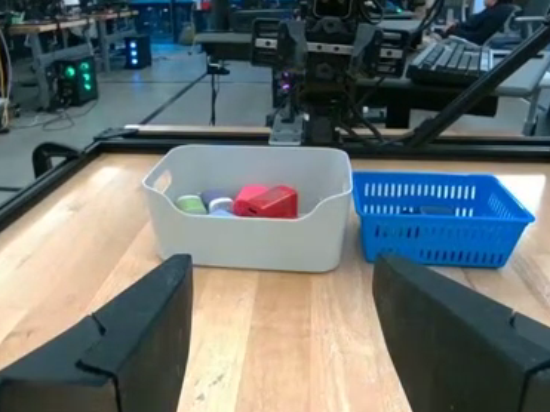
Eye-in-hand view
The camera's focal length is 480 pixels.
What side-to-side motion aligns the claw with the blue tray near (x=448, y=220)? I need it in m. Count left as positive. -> -0.174
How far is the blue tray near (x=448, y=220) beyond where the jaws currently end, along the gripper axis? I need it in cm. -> 28.8
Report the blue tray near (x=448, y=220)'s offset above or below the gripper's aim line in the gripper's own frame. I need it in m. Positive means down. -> 0.116
